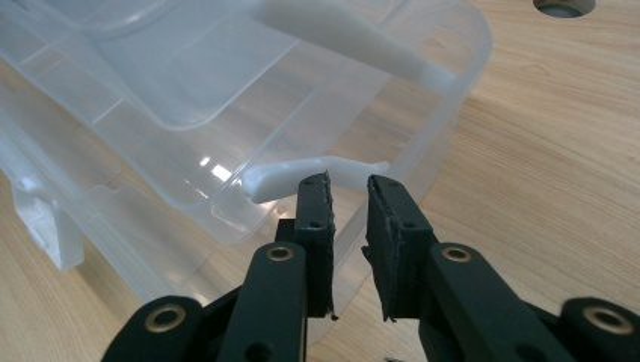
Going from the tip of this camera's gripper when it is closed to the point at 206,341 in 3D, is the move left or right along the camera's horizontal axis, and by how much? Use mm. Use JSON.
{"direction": "left", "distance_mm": 29}

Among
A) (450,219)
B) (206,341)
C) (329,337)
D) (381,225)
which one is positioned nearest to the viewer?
(206,341)

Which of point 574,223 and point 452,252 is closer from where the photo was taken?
point 452,252

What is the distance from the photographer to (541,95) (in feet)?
0.822

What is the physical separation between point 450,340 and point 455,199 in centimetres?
16.5

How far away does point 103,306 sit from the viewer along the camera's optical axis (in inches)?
8.40

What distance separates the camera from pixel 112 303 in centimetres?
21.4

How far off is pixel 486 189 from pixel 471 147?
36 millimetres

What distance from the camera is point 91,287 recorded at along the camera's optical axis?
22.2 centimetres

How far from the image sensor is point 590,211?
7.83 inches

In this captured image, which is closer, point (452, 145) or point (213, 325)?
point (213, 325)

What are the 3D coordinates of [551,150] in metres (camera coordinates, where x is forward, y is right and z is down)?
(0.225, 0.160, -0.021)

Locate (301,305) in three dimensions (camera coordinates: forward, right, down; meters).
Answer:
(0.057, -0.003, 0.022)

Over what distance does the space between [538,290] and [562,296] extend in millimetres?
12

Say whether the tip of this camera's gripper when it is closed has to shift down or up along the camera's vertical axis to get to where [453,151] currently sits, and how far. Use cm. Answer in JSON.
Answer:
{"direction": "up", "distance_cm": 2.7}

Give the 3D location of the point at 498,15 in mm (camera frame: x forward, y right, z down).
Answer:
(307, 169, -156)

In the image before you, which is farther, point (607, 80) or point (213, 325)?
point (607, 80)

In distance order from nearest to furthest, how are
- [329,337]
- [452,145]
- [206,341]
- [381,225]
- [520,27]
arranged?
1. [206,341]
2. [381,225]
3. [329,337]
4. [452,145]
5. [520,27]

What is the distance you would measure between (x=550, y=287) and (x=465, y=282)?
16.1cm

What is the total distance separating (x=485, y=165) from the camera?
22.7cm

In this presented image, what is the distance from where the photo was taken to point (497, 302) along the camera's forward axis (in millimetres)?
56

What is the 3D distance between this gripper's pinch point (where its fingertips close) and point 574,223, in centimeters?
16.9

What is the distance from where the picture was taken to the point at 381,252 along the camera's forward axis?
87 mm

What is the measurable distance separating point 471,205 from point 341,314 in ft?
0.354

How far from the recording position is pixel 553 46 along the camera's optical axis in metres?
0.276

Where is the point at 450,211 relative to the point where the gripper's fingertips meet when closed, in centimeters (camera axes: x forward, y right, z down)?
(10.0, 7.6, 1.4)

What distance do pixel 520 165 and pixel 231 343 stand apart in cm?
23.2
